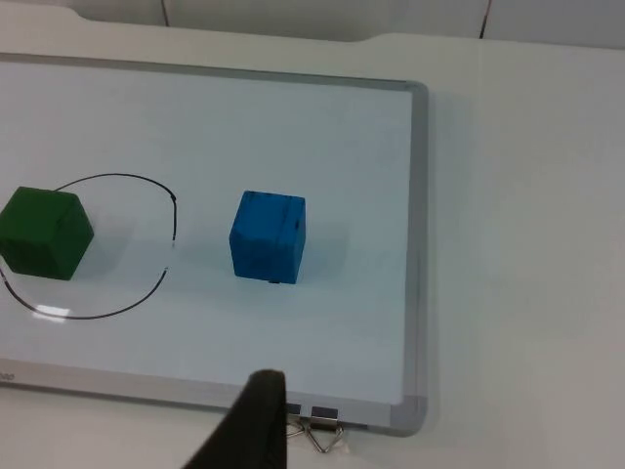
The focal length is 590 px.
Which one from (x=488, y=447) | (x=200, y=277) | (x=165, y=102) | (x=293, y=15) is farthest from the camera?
(x=293, y=15)

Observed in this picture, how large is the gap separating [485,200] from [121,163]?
335 millimetres

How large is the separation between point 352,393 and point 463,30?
0.51 meters

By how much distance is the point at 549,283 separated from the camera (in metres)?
0.47

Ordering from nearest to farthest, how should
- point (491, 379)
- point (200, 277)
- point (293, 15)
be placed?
point (491, 379) → point (200, 277) → point (293, 15)

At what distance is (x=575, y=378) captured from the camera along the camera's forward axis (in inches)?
16.52

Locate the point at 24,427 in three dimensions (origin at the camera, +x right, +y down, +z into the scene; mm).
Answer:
(-190, 117, 400)

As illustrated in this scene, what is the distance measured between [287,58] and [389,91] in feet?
0.43

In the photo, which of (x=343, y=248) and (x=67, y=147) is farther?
(x=67, y=147)

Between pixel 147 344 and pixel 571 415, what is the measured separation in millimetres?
297

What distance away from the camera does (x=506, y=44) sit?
2.281 ft

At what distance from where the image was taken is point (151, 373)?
1.371 feet

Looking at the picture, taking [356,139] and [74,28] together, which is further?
[74,28]

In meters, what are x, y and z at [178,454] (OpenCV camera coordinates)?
(-0.086, 0.131, 0.387)

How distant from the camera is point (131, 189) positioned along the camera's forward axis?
0.54 m

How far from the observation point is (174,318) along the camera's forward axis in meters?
0.45

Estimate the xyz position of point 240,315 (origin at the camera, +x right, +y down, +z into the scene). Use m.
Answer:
(-0.053, 0.048, 0.448)

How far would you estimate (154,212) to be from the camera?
0.52 m

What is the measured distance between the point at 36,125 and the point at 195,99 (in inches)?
6.22

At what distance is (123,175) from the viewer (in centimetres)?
54.9

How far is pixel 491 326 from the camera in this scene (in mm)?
447

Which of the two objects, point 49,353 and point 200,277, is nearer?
point 49,353

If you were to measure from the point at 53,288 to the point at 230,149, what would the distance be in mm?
205
